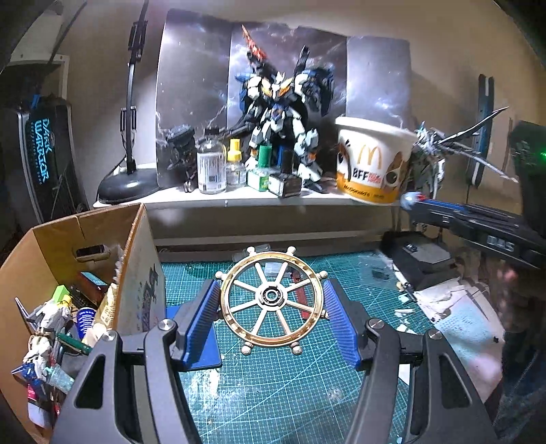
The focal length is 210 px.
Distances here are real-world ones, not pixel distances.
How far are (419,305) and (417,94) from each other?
58.4 cm

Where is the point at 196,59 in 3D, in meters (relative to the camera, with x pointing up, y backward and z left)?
(0.335, -0.295, 0.149)

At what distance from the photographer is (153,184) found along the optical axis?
0.34 metres

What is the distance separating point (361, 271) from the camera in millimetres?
408

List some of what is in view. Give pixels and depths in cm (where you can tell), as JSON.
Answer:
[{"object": "open cardboard box", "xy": [85, 221]}, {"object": "white shelf", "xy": [239, 198], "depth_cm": 34.0}, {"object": "green cutting mat", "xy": [273, 393], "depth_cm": 19.8}]

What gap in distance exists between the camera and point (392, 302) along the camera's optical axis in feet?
1.08

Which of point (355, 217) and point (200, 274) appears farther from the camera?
point (355, 217)

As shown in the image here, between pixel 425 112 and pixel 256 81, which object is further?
pixel 425 112

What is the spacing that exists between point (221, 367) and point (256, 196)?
0.27 metres

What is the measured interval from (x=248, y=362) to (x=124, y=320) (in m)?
0.17

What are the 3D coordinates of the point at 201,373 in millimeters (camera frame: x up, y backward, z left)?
(-183, -211, 90)

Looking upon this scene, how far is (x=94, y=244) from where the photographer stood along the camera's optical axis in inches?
10.42

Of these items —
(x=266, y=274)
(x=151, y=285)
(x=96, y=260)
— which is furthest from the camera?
(x=96, y=260)

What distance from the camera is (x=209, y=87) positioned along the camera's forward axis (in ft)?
1.12

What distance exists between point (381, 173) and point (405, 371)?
32.0cm

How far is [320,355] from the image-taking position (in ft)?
0.81

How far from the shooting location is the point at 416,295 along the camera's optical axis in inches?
13.45

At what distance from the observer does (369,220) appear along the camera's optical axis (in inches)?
20.29
